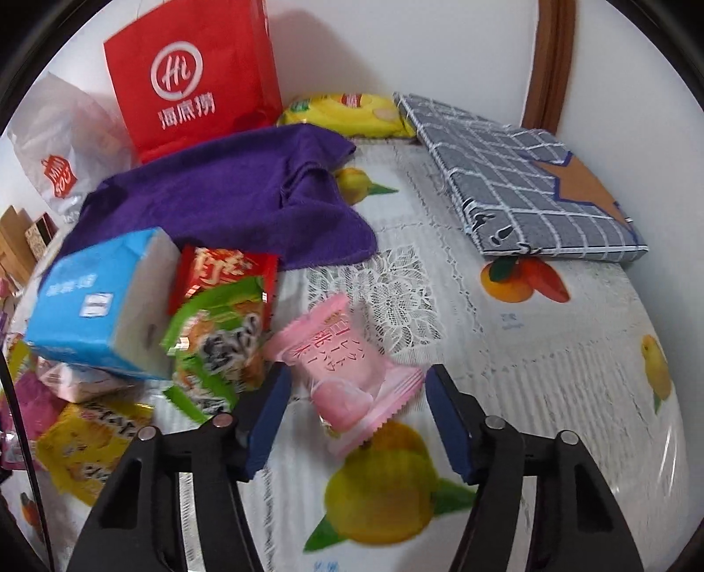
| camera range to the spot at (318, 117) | 0.294 m |
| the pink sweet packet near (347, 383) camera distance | 0.115 m |
